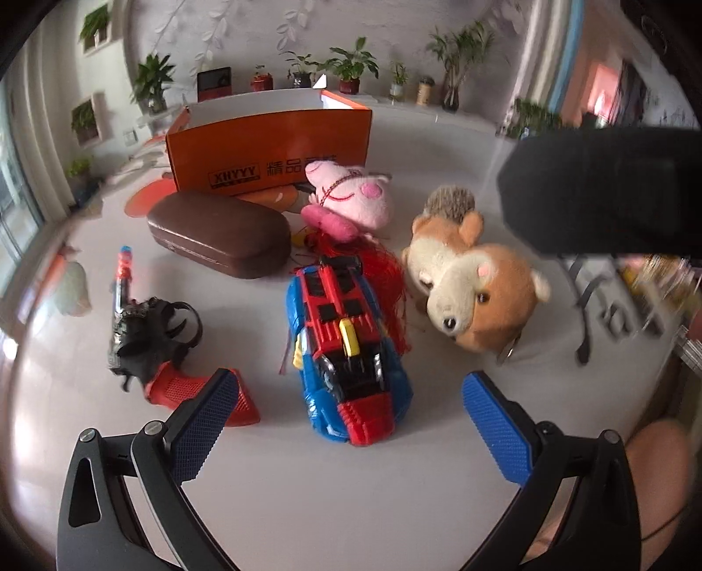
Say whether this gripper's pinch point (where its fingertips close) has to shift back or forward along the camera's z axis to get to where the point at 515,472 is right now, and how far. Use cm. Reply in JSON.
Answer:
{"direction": "back", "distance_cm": 7.3}

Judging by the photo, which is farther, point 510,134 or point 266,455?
point 510,134

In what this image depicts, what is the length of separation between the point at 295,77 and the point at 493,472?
1573 mm

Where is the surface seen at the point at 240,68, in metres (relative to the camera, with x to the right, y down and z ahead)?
(-0.567, -1.181, 1.009)

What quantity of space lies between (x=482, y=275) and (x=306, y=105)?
1.290 feet

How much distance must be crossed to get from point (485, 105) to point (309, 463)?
2.143 m

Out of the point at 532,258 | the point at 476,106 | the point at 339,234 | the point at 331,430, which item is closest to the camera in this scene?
the point at 331,430

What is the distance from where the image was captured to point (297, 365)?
0.516 ft

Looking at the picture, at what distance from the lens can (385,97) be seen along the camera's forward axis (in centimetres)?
128.9

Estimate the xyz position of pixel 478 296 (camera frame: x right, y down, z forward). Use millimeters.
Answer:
(80, 5, 150)

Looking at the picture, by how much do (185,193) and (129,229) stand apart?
13.1 centimetres

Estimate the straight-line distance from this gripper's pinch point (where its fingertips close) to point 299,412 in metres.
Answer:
0.072

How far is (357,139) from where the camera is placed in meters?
0.287

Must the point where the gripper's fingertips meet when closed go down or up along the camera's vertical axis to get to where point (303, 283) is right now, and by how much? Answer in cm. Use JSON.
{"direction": "up", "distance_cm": 3.8}

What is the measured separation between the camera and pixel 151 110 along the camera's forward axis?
87.4 cm

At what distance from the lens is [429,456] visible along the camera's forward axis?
0.515ft

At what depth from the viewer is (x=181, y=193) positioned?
229 mm

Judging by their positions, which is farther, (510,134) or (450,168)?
(510,134)

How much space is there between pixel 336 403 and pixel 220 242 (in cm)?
15.1

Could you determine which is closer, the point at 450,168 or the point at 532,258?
the point at 532,258

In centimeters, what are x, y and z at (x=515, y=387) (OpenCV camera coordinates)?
(14.8, 8.6, 19.1)

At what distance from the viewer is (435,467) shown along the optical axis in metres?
0.152

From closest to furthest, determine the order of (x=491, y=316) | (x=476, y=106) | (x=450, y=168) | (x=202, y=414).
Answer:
(x=202, y=414)
(x=491, y=316)
(x=450, y=168)
(x=476, y=106)

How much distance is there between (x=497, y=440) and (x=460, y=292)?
0.319ft

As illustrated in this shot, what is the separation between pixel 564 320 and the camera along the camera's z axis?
235 millimetres

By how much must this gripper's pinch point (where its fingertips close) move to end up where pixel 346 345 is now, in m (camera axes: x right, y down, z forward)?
(0.000, -0.006, 0.005)

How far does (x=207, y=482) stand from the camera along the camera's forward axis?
12.8 cm
